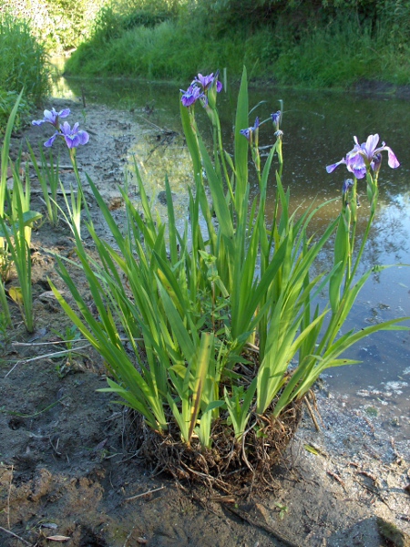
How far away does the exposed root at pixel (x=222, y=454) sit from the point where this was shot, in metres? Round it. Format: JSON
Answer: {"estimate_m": 1.4}
